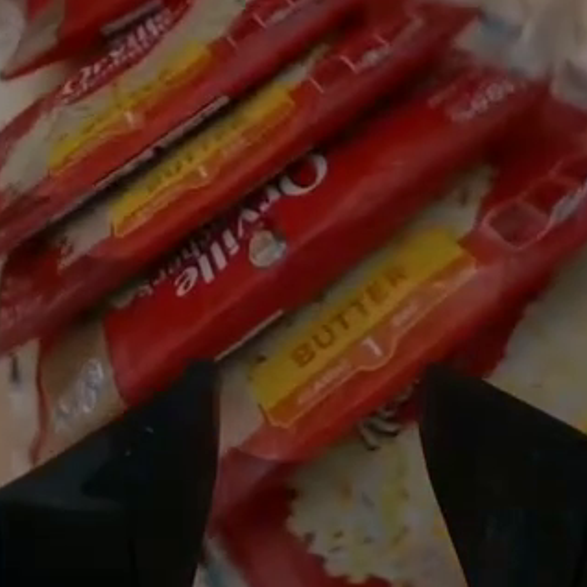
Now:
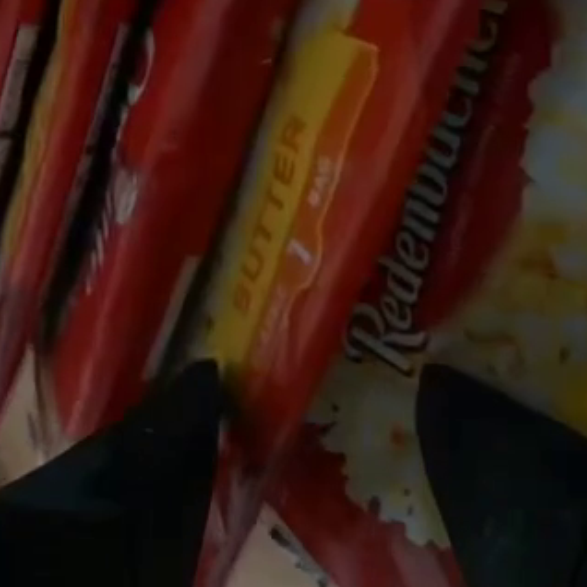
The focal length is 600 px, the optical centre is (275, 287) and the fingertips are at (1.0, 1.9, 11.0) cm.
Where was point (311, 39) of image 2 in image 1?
[429, 231]
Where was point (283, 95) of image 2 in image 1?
[393, 251]
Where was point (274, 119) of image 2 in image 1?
[380, 261]
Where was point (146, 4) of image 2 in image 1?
[330, 142]
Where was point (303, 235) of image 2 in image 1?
[379, 339]
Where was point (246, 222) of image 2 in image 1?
[327, 309]
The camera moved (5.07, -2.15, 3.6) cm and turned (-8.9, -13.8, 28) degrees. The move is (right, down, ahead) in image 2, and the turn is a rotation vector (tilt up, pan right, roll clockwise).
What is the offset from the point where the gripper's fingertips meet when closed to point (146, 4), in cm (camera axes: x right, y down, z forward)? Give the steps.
In image 1: (330, 142)
Lens distortion: small
Corrected for the turn = (330, 142) rotated by (8.9, 13.8, -28) degrees = (376, -12)
Disparity in x = 376 - 146 = 230 px
Pixels from centre = 376 - 275 = 101 px
Depth = (focal length × move right - pixels from centre × move ahead) / disparity = (600 × 5.07 - 101 × 3.6) / 230 = (3042 - 363.6) / 230 = 2678.4 / 230 = 11.6 cm
Right of the camera = (x - centre x) × depth / focal length = (146 - 275) × 11.6 / 600 = -2.5 cm
Down from the camera = (y - centre y) × depth / focal length = (4 - 287) × 11.6 / 600 = -5.5 cm
From the fingertips = (right, down, depth) - fingertips = (-2.5, -5.5, 11.6) - (1.0, 1.9, 11.0) = (-3.5, -7.4, 0.6) cm
Is that point where the fingertips would close? no
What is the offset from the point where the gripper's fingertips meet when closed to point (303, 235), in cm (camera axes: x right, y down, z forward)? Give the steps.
In image 1: (379, 339)
Lens distortion: small
Corrected for the turn = (379, 339) rotated by (8.9, 13.8, -28) degrees = (523, 153)
Disparity in x = 523 - 303 = 220 px
Pixels from centre = 523 - 275 = 248 px
Depth = (focal length × move right - pixels from centre × move ahead) / disparity = (600 × 5.07 - 248 × 3.6) / 220 = (3042 - 892.8) / 220 = 2149.2 / 220 = 9.8 cm
Right of the camera = (x - centre x) × depth / focal length = (303 - 275) × 9.8 / 600 = 0.5 cm
Down from the camera = (y - centre y) × depth / focal length = (235 - 287) × 9.8 / 600 = -0.8 cm
From the fingertips = (right, down, depth) - fingertips = (0.5, -0.8, 9.8) - (1.0, 1.9, 11.0) = (-0.5, -2.7, -1.2) cm
Is that point where the fingertips would close? no
